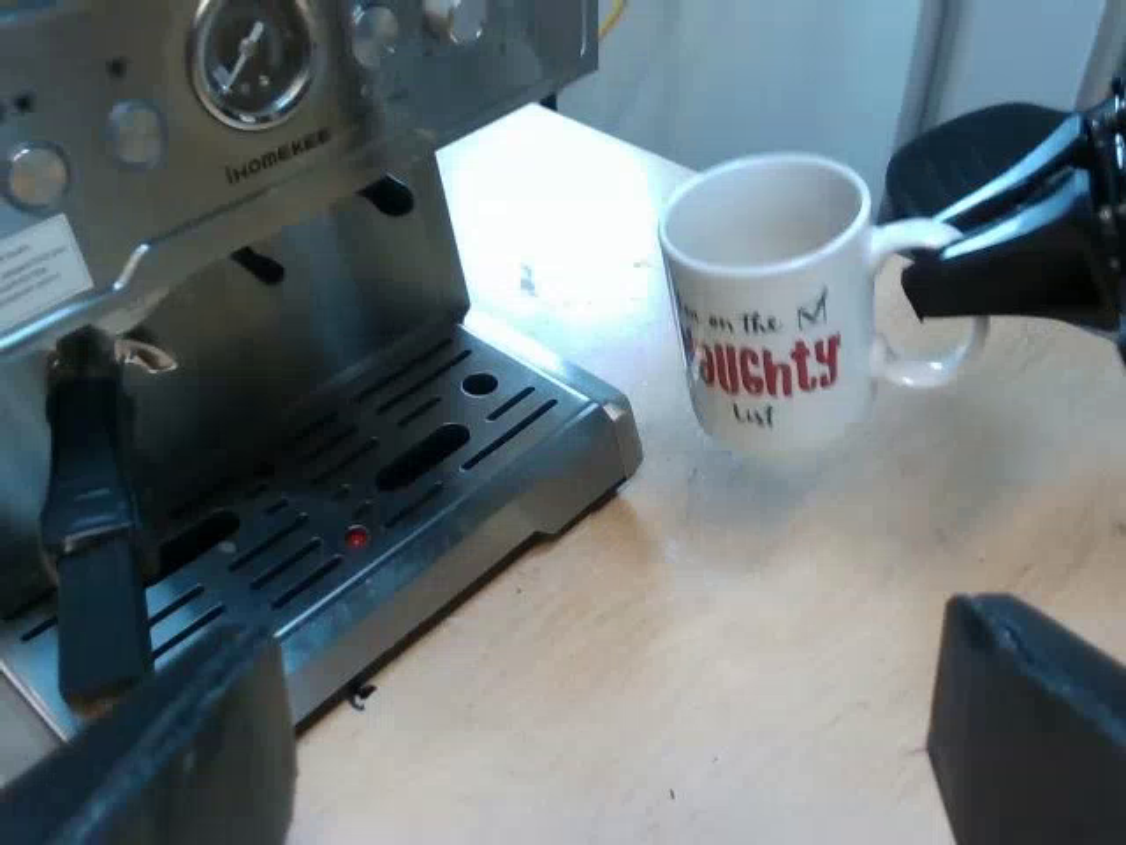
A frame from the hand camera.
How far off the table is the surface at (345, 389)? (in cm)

It's 5.7 cm up.

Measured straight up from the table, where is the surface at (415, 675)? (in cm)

It's 0.0 cm up.

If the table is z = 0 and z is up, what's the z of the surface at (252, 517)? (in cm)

It's 5.7 cm up.

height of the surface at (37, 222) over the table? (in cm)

Its height is 26.0 cm.

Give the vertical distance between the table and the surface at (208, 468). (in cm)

It's 5.8 cm up.

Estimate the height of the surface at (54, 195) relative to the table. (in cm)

It's 26.4 cm up.

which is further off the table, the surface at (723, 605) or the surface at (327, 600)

It's the surface at (327, 600).

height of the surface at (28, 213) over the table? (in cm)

It's 26.3 cm up.

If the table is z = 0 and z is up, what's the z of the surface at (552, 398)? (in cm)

Its height is 5.8 cm.

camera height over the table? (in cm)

The camera is at 41.3 cm.

